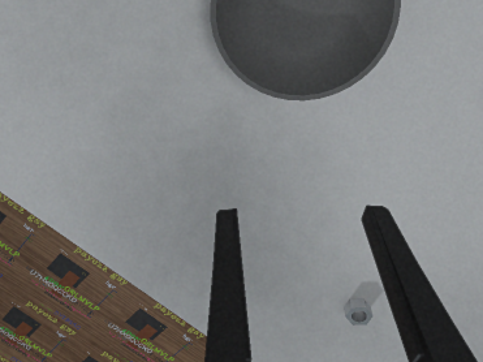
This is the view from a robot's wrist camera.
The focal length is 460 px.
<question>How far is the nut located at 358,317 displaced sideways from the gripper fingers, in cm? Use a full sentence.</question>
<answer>Centering the tool tip on the nut located at 358,317 calls for a sideways translation of 8.1cm right.</answer>
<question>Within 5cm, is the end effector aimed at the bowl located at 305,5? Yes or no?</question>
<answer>Yes</answer>
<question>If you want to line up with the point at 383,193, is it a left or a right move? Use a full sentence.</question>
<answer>Relative to the end effector, the point at 383,193 falls on the right.</answer>
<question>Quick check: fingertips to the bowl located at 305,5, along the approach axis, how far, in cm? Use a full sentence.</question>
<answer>Depth-wise, along the approach, the bowl located at 305,5 lies in front of the fingers by 13.8cm.</answer>
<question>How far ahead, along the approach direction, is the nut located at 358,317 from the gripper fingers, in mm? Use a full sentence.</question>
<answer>For the fingertips to be even with the nut located at 358,317, the arm must advance 61mm.</answer>
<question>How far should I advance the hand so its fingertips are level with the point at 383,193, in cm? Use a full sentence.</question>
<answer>Depth-wise, along the approach, the point at 383,193 lies in front of the fingers by 9.6cm.</answer>
